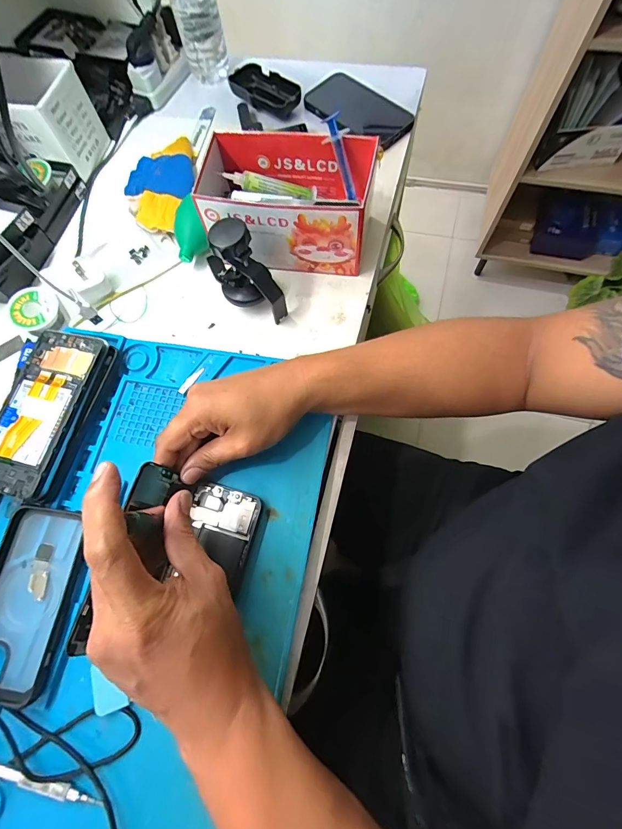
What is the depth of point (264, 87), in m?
0.520
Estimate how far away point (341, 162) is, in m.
0.374
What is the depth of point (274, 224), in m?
0.367
